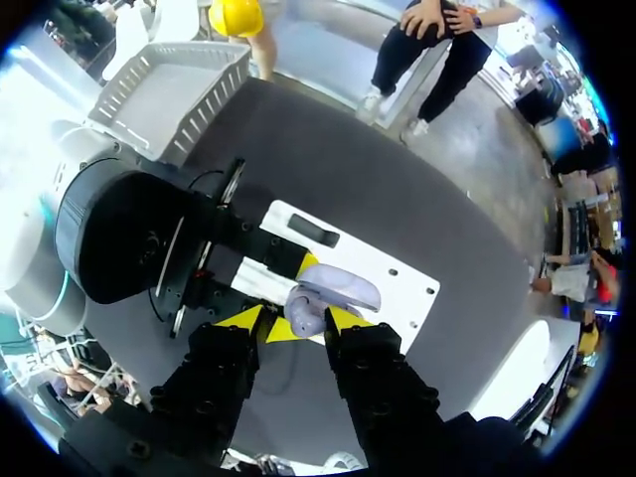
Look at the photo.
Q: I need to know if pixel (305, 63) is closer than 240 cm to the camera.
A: yes
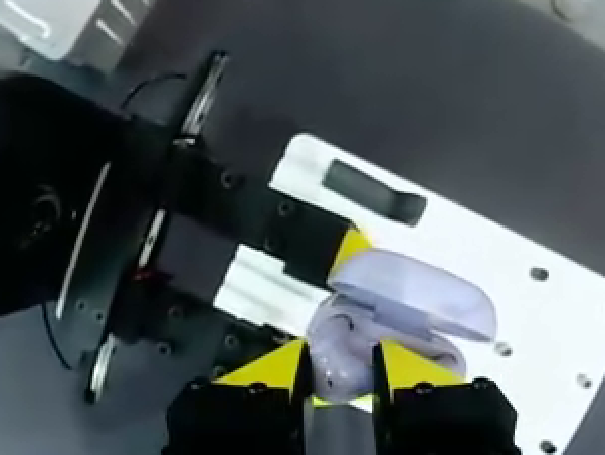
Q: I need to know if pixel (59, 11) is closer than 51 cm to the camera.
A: yes
